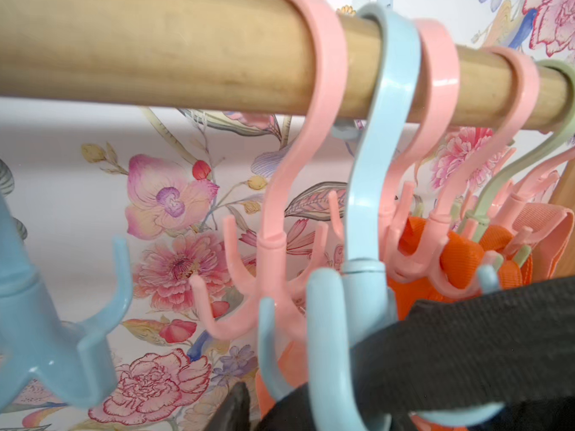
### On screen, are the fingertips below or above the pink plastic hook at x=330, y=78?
below

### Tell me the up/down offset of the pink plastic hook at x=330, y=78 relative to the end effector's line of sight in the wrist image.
3.5 inches up

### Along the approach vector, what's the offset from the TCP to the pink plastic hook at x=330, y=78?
approx. 0.7 inches

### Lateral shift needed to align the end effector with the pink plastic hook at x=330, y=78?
0.2 inches to the right

